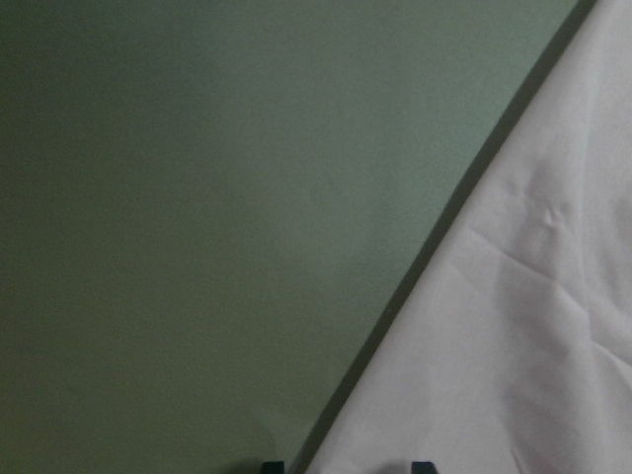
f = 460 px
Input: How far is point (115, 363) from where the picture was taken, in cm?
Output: Roughly 14.6 cm from the viewpoint.
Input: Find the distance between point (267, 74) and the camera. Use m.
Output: Somewhere near 0.162 m.
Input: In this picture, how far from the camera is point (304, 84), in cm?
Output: That's 16.5 cm.
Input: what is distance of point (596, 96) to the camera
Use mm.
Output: Somewhere near 189 mm.
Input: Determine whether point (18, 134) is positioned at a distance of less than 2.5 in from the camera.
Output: No.
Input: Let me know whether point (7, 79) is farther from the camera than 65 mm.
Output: Yes.
